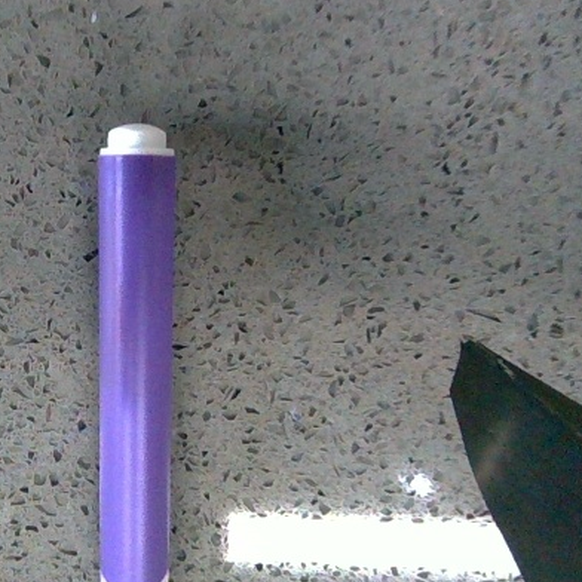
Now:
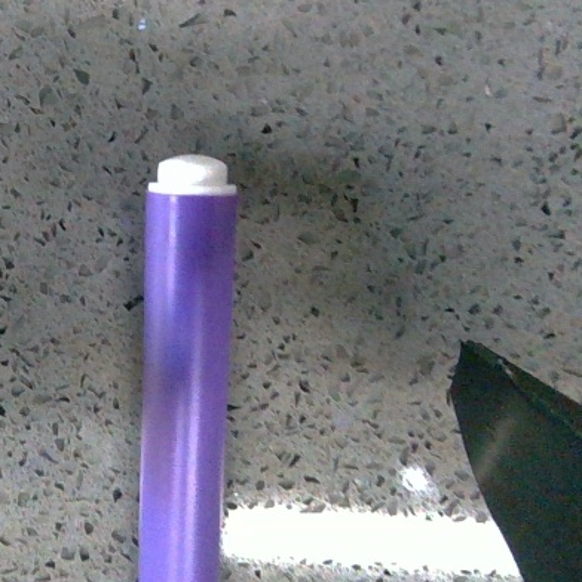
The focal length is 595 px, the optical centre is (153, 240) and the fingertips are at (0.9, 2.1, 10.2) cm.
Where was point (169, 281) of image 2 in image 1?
[118, 238]
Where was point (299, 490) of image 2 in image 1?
[241, 420]
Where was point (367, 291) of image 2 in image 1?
[294, 243]
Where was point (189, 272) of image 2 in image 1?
[135, 229]
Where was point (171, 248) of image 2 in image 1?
[119, 204]
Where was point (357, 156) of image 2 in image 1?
[280, 125]
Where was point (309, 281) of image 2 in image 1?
[243, 234]
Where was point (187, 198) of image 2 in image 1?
[131, 158]
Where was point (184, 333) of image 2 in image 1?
[132, 288]
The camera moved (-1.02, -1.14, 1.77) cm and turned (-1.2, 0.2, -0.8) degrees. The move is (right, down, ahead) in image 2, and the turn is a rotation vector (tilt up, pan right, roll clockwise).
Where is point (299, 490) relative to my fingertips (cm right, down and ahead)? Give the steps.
Same point in image 1: (241, 420)
Lens distortion: small
Without the rotation = (241, 420) rotated by (1.2, -0.2, 0.8) degrees = (236, 408)
Parallax in y = 408 − 490 = -82 px
Pixels from centre = 408 − 240 = 168 px
Depth = (focal length × move down − pixels from centre × move ahead) ÷ parallax = (595 × (-1.14) − 168 × 1.77) ÷ (-82) = (-678.3 − 297.36) ÷ (-82) = -975.66 ÷ (-82) = 11.9 cm
Right of the camera = (x − centre x) × depth ÷ focal length = (299 − 153) × 11.9 ÷ 595 = 2.9 cm
Down from the camera = (y − centre y) × depth ÷ focal length = (490 − 240) × 11.9 ÷ 595 = 5.0 cm
From the fingertips = (right, down, depth) − fingertips = (2.9, 5.0, 11.9) − (0.9, 2.1, 10.2) = (2.0, 2.9, 1.7) cm
Would the fingertips close on that exact spot? no
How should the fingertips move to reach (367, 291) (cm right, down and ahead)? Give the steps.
Same point in image 1: (294, 243)
Lens distortion: small
Without the rotation = (294, 243) rotated by (1.2, -0.2, 0.8) degrees = (292, 232)
Parallax in x = 292 − 367 = -75 px
Pixels from centre = 292 − 153 = 139 px
Depth = (focal length × move right − pixels from centre × move ahead) ÷ parallax = (595 × (-1.02) − 139 × 1.77) ÷ (-75) = (-606.9 − 246.03) ÷ (-75) = -852.93 ÷ (-75) = 11.4 cm
Right of the camera = (x − centre x) × depth ÷ focal length = (367 − 153) × 11.4 ÷ 595 = 4.1 cm
Down from the camera = (y − centre y) × depth ÷ focal length = (291 − 240) × 11.4 ÷ 595 = 1.0 cm
From the fingertips = (right, down, depth) − fingertips = (4.1, 1.0, 11.4) − (0.9, 2.1, 10.2) = (3.2, -1.1, 1.2) cm
Would the fingertips close on that exact spot? no
